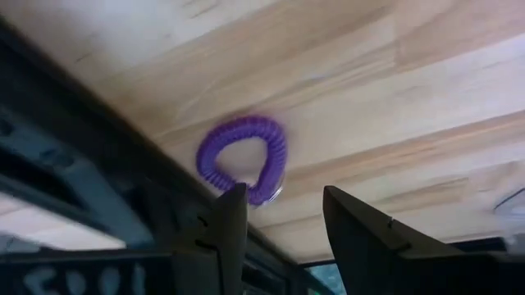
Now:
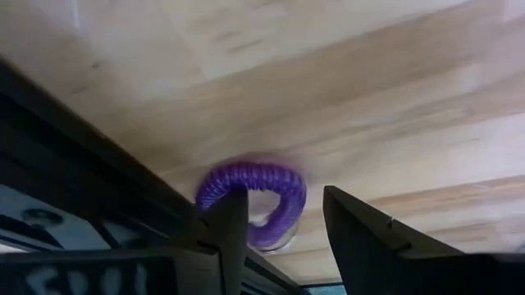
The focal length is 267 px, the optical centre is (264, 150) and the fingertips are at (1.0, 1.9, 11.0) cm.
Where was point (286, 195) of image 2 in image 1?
[270, 150]
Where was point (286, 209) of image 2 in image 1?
[271, 165]
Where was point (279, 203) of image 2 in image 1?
[265, 159]
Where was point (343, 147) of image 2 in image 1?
[301, 101]
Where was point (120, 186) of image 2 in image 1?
[120, 143]
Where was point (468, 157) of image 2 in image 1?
[412, 108]
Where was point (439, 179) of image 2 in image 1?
[393, 133]
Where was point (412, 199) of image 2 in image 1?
[377, 156]
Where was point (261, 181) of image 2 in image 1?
[247, 137]
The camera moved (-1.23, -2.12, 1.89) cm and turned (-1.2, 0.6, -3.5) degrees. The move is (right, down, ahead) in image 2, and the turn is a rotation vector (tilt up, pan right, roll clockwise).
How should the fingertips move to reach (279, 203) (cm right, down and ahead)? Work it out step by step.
Same point in image 1: (265, 159)
Lens distortion: small
Corrected for the turn = (265, 159) rotated by (1.2, -0.6, 3.5) degrees = (262, 153)
Shift in y = 153 - 203 = -50 px
Pixels from centre = 153 - 150 = 3 px
Depth = (focal length · move down - pixels from centre · move ahead) / shift = (267 · (-2.12) - 3 · 1.89) / (-50) = (-566.04 - 5.67) / (-50) = -571.71 / (-50) = 11.4 cm
Right of the camera = (x - centre x) · depth / focal length = (279 - 264) · 11.4 / 267 = 0.6 cm
Down from the camera = (y - centre y) · depth / focal length = (203 - 150) · 11.4 / 267 = 2.3 cm
Offset = (right, down, depth) - fingertips = (0.6, 2.3, 11.4) - (1.0, 1.9, 11.0) = (-0.4, 0.4, 0.4) cm
Would closing now pinch that exact spot? yes
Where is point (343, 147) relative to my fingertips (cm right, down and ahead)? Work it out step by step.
Same point in image 1: (301, 101)
Lens distortion: small
Corrected for the turn = (301, 101) rotated by (1.2, -0.6, 3.5) degrees = (301, 98)
Shift in y = 98 - 147 = -49 px
Pixels from centre = 98 - 150 = -52 px
Depth = (focal length · move down - pixels from centre · move ahead) / shift = (267 · (-2.12) - (-52) · 1.89) / (-49) = (-566.04 - (-98.28)) / (-49) = -467.76 / (-49) = 9.5 cm
Right of the camera = (x - centre x) · depth / focal length = (343 - 264) · 9.5 / 267 = 2.8 cm
Down from the camera = (y - centre y) · depth / focal length = (147 - 150) · 9.5 / 267 = -0.1 cm
Offset = (right, down, depth) - fingertips = (2.8, -0.1, 9.5) - (1.0, 1.9, 11.0) = (1.8, -2.0, -1.5) cm
Would closing now pinch that exact spot? no
